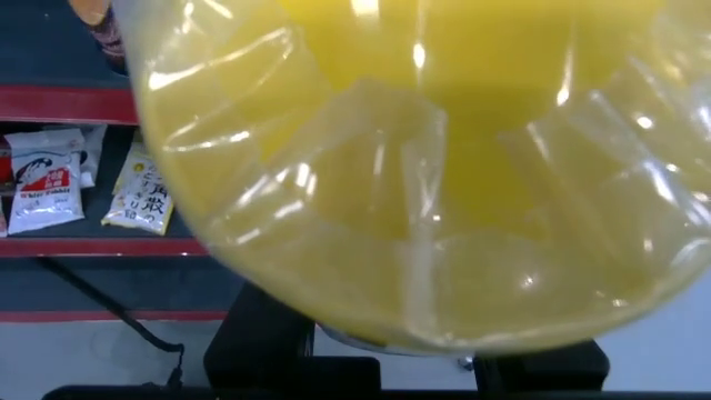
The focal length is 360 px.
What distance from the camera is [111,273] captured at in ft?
3.63

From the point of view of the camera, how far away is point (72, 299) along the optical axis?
107.2 centimetres

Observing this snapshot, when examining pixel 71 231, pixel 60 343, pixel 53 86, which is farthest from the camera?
pixel 60 343

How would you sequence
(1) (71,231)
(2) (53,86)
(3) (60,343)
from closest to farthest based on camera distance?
1. (2) (53,86)
2. (1) (71,231)
3. (3) (60,343)

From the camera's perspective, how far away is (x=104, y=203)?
784mm

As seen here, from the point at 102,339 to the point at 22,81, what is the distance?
98.1cm

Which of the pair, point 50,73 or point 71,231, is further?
point 71,231

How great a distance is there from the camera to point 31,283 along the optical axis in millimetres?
1082

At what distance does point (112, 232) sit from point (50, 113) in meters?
0.41

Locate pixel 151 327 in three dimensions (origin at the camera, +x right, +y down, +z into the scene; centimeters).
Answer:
(-62.3, 39.3, 113.0)

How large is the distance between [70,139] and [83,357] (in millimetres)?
693

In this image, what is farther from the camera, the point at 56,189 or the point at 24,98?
the point at 56,189

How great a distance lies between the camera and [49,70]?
1.340 ft

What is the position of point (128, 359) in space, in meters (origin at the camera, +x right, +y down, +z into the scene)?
(-0.671, 0.476, 1.090)

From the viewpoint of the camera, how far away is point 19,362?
1.07m

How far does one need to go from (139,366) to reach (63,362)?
0.715ft

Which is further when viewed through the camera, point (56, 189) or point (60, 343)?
point (60, 343)

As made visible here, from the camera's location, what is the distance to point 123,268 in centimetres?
111.5

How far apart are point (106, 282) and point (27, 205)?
42.9 centimetres

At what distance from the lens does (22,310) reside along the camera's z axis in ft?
3.46

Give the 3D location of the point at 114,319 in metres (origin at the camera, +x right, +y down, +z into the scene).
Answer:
(-0.728, 0.364, 1.116)

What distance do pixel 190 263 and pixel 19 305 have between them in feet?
1.59

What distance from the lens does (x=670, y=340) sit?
3.982ft
